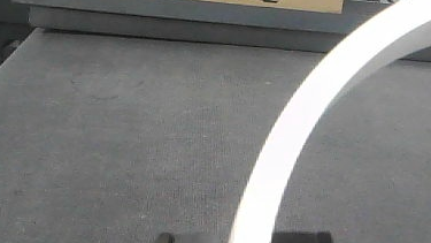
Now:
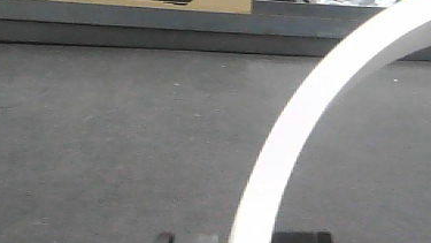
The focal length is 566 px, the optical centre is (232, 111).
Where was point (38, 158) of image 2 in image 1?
[138, 151]
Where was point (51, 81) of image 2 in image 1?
[144, 74]
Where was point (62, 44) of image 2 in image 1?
[153, 38]
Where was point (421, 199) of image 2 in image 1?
out of view
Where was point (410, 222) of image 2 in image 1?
out of view
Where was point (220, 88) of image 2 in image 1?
hidden
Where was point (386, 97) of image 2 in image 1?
out of view
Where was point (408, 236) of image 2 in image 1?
out of view
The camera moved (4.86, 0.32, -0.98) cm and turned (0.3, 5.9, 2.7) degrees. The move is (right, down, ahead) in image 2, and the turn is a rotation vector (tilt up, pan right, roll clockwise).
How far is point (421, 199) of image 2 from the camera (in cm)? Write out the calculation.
Same point in image 1: out of view, so can't triangulate
Depth by eye ~ 65.5 cm
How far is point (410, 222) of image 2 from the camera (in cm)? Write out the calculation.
Same point in image 1: out of view, so can't triangulate
Depth by eye ~ 60.9 cm
